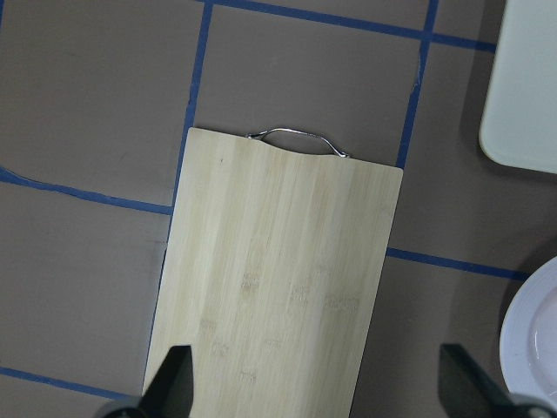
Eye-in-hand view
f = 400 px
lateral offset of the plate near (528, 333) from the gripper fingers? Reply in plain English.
The lateral offset of the plate near (528, 333) from the gripper fingertips is 10.1 inches to the right.
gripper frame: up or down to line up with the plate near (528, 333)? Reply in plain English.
To aim directly at the plate near (528, 333), the end effector must shift, in its own frame, down.
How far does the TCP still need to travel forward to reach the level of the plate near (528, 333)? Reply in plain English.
The remaining forward travel before the fingers are even with the plate near (528, 333) is 10.4 inches.
